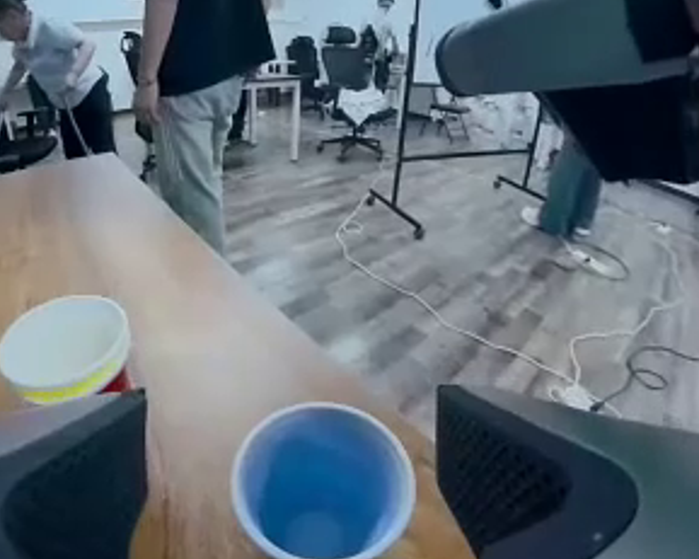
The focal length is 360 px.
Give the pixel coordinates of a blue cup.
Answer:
[325, 490]

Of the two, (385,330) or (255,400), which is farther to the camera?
(385,330)

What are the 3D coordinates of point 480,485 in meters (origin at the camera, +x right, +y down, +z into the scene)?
(0.028, 0.043, 0.073)

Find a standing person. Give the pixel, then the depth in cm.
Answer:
(187, 10), 78.6 cm

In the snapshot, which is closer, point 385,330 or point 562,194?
point 385,330

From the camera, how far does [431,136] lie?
13.691 feet

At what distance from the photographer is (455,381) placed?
4.242 feet

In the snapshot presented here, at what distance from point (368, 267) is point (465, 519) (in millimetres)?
1792

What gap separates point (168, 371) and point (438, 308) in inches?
57.65

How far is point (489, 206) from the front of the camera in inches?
103.20

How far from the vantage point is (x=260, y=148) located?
350.5cm

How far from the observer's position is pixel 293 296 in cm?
162.5

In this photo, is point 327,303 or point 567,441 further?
point 327,303

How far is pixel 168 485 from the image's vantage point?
7.81 inches

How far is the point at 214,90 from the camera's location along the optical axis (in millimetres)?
990

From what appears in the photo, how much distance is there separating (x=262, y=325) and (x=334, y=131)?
427.6 centimetres

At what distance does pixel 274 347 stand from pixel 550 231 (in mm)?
2453

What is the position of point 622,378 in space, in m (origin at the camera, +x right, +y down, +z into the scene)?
(1.092, 0.420, 1.326)

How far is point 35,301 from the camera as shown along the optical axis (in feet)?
0.990
